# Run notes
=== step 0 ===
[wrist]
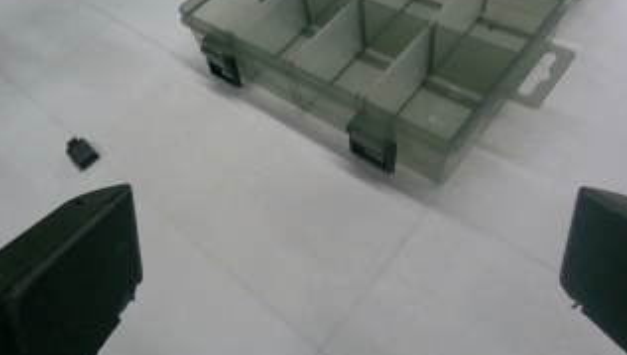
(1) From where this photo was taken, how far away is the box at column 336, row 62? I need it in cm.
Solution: 26.5 cm
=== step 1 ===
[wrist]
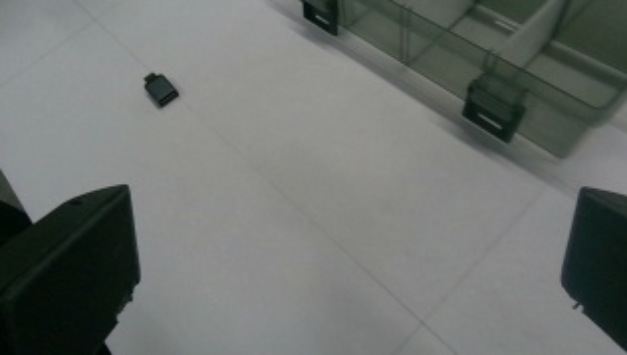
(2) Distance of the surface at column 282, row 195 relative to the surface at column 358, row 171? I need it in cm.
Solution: 4.0 cm
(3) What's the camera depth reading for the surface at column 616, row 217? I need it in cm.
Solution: 7.9 cm
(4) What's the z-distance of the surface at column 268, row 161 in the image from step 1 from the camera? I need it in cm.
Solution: 23.1 cm
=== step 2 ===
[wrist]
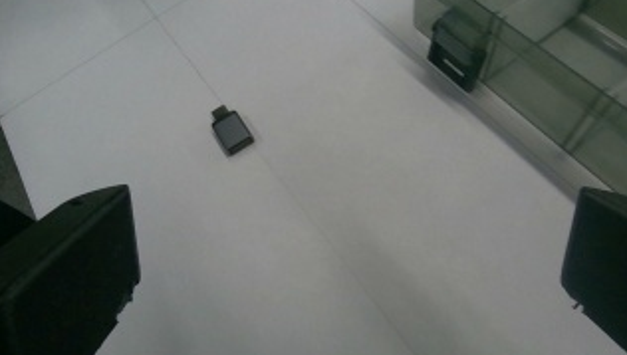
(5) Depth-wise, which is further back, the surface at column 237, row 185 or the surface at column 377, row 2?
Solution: the surface at column 377, row 2
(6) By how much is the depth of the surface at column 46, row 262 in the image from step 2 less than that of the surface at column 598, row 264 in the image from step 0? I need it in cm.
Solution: 2.2 cm
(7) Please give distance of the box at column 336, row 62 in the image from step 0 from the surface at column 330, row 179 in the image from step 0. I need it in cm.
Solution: 7.6 cm
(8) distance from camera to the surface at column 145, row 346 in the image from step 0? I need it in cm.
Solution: 20.9 cm
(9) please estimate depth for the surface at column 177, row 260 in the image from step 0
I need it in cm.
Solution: 23.0 cm
